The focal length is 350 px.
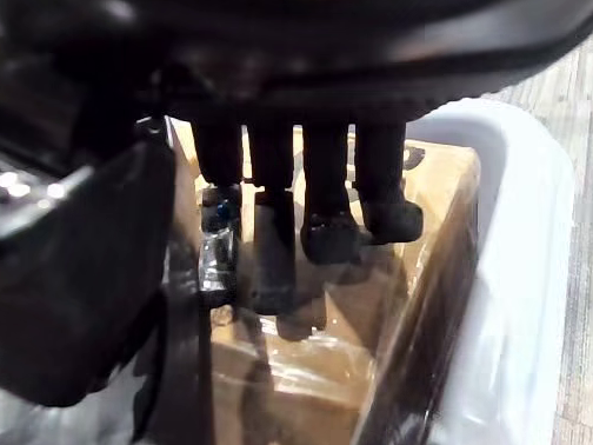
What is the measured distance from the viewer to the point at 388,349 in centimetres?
9.7

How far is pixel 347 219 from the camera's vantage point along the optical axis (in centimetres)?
10.1

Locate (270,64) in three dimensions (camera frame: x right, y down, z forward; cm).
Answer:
(-0.4, -2.3, 5.1)

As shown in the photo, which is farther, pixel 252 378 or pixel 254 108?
pixel 252 378

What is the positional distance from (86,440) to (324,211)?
0.315 feet

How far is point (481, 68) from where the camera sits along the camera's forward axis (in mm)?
58

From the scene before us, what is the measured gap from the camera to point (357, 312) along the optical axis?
4.17 inches

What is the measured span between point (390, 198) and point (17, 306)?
86mm

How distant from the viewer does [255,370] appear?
0.10 meters

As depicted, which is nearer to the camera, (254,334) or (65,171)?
(65,171)

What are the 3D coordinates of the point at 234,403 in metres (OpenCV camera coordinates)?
(-0.017, 0.049, 0.096)

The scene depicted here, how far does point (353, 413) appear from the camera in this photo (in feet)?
0.29

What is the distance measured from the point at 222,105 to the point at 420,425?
10.4cm

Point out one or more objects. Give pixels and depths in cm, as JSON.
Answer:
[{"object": "housing", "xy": [27, 444], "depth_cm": 10.8}]

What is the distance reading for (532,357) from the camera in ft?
0.35

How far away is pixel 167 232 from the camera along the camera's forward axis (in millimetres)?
65

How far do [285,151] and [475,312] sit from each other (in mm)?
81
